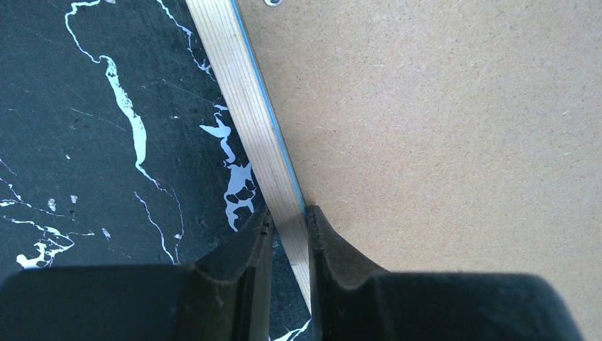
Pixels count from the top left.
| dist pixel (595, 200) to pixel (436, 148) (cm) | 9.4 |
| nearer item, pixel (300, 310) vs pixel (545, 327) | pixel (545, 327) |
| spatial distance pixel (253, 275) to pixel (26, 175) (cm) | 14.4 |
